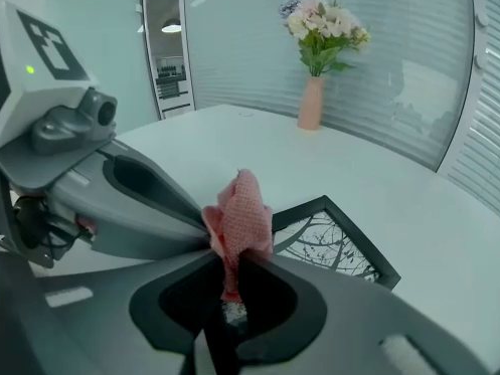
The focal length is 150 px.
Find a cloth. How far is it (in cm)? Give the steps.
Position in the image: (237, 214)
Edge pixels: (210, 243), (271, 228)
Apparent span = sqrt((271 - 210)**2 + (243 - 228)**2) = 63 px
Actual span ~ 4.4 cm
Depth = focal length * actual span / apparent span = 150 * 4.4 / 63 = 10.5 cm
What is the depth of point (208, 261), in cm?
8.3
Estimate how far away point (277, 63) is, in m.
0.409
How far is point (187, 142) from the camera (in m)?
0.320
